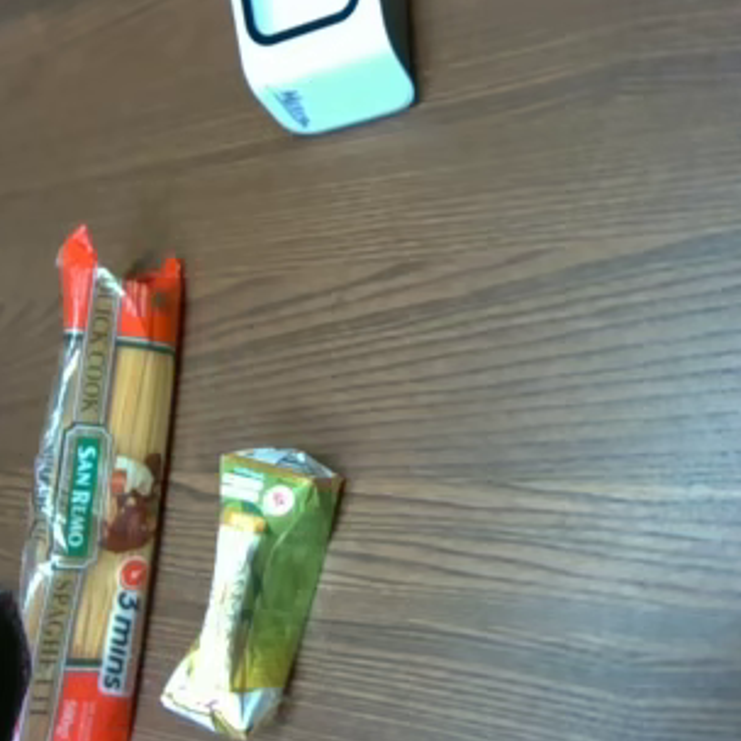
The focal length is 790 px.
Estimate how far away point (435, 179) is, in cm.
45.0
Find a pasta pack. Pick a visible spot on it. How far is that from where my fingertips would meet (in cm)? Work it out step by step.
Where the fingertips would meet: at (400, 633), depth: about 9.5 cm
Pasta pack: at (86, 576), depth: about 42.9 cm
Ahead = object depth - fingertip depth = 42.9 - 9.5 = 33.4 cm
Right of the fingertips: about -17.2 cm
Down from the fingertips: about 9.3 cm
Distance = sqrt(ahead^2 + right^2 + down^2) = sqrt(33.4^2 + (-17.2)^2 + 9.3^2) = 38.7 cm
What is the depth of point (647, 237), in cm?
39.1
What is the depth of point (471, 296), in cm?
42.3
